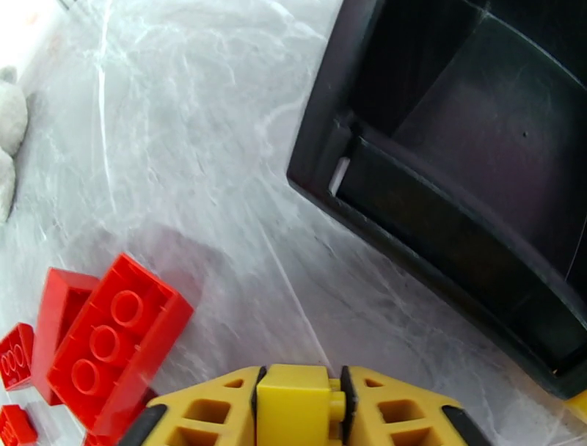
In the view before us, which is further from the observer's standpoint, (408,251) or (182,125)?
(182,125)

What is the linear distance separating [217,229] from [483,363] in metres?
0.117

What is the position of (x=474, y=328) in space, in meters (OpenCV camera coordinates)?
(0.064, 0.038, 0.095)

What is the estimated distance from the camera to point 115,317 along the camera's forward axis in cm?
8.9

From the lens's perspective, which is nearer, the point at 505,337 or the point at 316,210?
the point at 505,337

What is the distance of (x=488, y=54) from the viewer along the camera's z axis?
11.8 centimetres

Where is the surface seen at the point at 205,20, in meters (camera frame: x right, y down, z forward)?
(-0.061, -0.130, 0.157)

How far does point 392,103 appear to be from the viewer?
0.092 meters

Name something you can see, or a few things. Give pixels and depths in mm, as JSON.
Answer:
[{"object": "small yellow lego", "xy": [292, 386], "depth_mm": 69}, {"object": "black container", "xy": [456, 147], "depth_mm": 110}]

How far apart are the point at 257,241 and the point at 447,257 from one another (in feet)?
0.228

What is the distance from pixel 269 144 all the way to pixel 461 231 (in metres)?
0.086

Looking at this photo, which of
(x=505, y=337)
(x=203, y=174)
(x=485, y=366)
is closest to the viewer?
(x=505, y=337)

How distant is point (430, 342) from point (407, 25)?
0.101m

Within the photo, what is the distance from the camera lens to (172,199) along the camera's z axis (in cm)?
12.7

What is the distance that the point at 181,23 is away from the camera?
162 millimetres

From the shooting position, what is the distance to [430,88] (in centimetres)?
11.6

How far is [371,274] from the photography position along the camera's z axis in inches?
4.20

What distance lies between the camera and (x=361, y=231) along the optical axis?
8.3 cm
